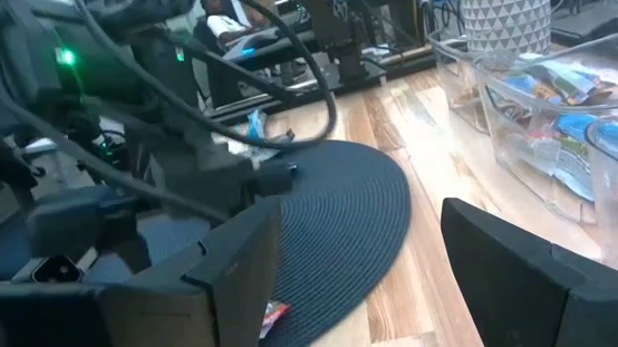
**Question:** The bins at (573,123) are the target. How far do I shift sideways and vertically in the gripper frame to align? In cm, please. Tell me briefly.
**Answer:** Move the gripper 22.0 cm right and 4.1 cm down.

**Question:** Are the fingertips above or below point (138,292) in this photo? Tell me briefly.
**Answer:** In the photo, the fingertips are above point (138,292).

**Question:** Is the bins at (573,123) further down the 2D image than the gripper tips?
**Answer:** No.

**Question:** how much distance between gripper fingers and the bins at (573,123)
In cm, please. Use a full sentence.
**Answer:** The gap between the jaw tips and the bins at (573,123) is about 32.1 cm.

